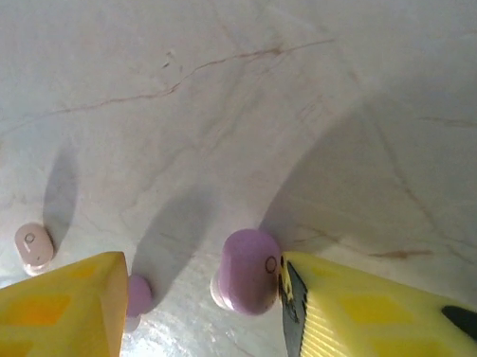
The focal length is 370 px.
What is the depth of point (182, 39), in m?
0.109
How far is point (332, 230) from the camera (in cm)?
9.1
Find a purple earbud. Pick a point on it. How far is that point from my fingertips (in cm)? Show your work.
Where the fingertips would meet: pixel (202, 271), depth ≈ 9.3 cm
Purple earbud: pixel (249, 270), depth ≈ 9.4 cm
Forward = object depth − fingertip depth = 9.4 − 9.3 = 0.1 cm
Right of the fingertips ≈ 1.2 cm
Down from the fingertips ≈ 0.0 cm
Total distance = √(forward² + right² + down²) = √(0.1² + 1.2² + 0.0²) = 1.2 cm
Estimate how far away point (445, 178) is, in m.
0.074
